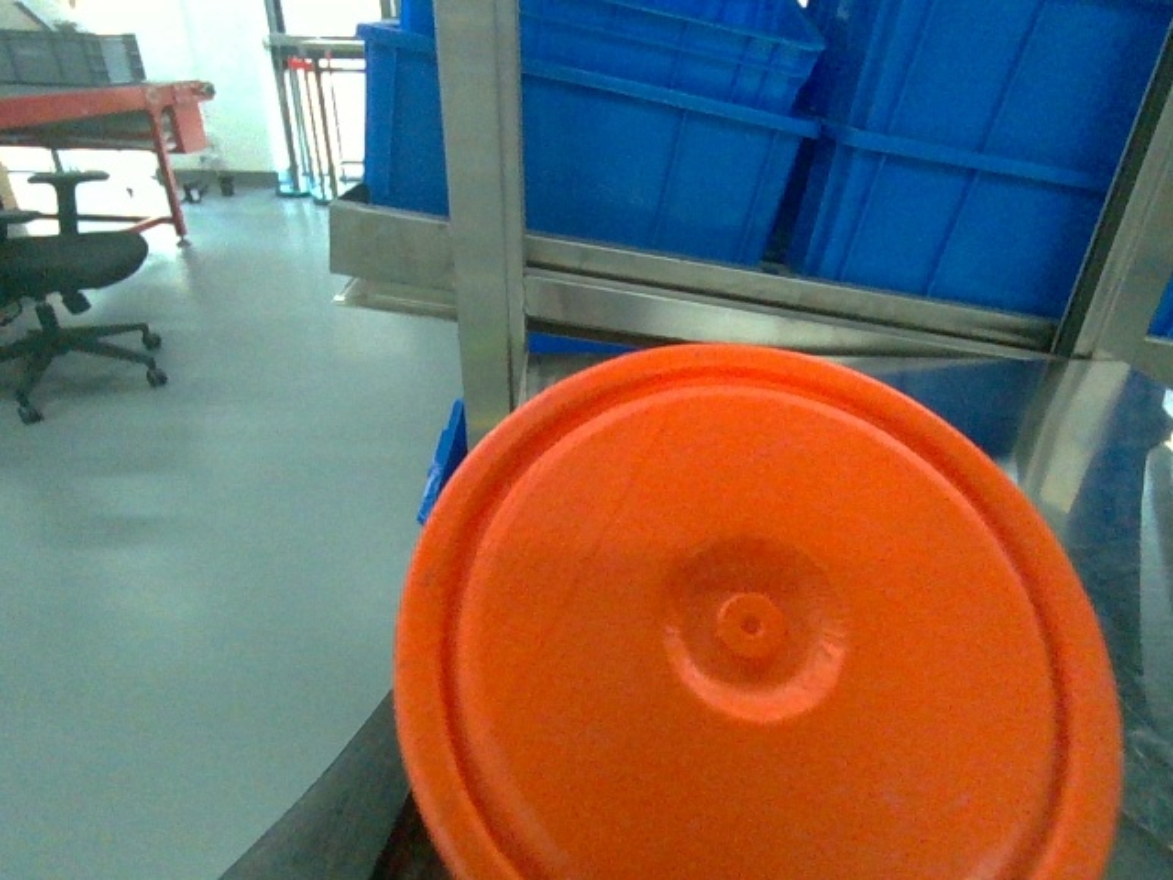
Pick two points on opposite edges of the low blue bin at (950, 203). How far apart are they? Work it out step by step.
True size ≈ 15.4 cm
Endpoints: (933, 298), (961, 151)
Size in pixels = √((961 − 933)² + (298 − 151)²) = 150 px
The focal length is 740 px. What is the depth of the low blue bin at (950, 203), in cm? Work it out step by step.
Distance = focal length × true size ÷ size in pixels = 740 × 15.4 ÷ 150 = 76.0 cm
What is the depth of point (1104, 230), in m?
0.715
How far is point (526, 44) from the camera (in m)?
0.720
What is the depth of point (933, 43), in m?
0.685
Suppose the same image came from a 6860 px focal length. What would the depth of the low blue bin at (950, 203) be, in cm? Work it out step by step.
Distance = focal length × true size ÷ size in pixels = 6860 × 15.4 ÷ 150 = 704.3 cm
